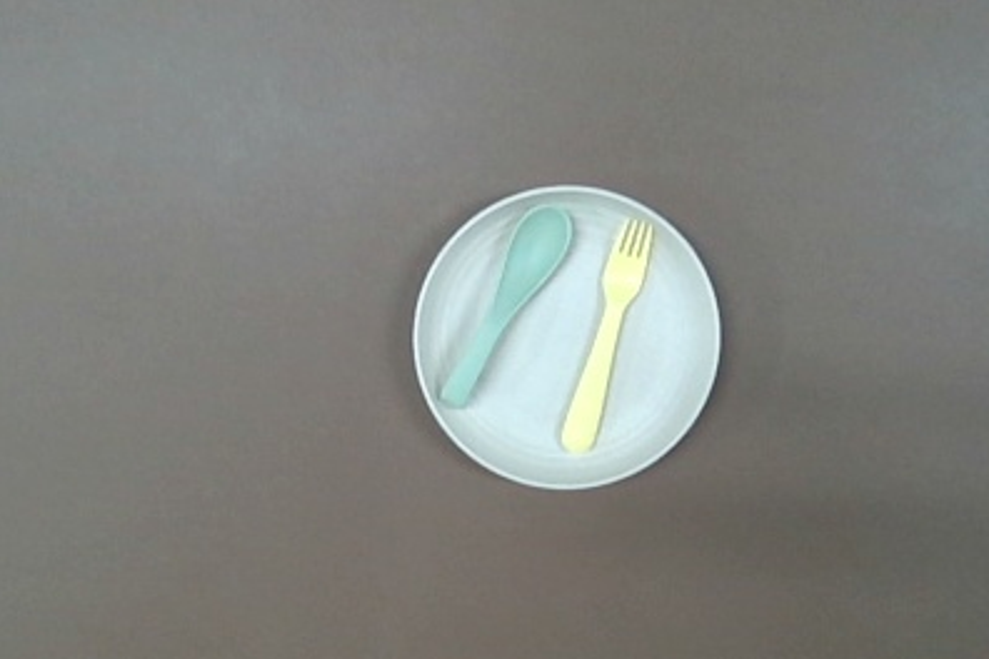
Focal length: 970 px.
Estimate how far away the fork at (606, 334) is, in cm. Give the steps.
True size ~ 15.7 cm
Opposite edges: (574, 449), (639, 221)
Size in pixels = sqrt((639 - 574)**2 + (449 - 221)**2) = 237 px
Distance from the camera = focal length * true size / size in pixels = 970 * 15.7 / 237 = 64.3 cm
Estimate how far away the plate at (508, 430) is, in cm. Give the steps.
True size ~ 20.2 cm
Opposite edges: (413, 336), (720, 336)
Size in pixels = 720 - 413 = 307 px
Distance from the camera = focal length * true size / size in pixels = 970 * 20.2 / 307 = 63.8 cm
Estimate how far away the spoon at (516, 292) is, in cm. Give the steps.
True size ~ 14.3 cm
Opposite edges: (466, 403), (555, 207)
Size in pixels = sqrt((555 - 466)**2 + (403 - 207)**2) = 215 px
Distance from the camera = focal length * true size / size in pixels = 970 * 14.3 / 215 = 64.5 cm
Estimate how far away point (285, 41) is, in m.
0.634
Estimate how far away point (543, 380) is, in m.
0.654
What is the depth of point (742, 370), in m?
0.655
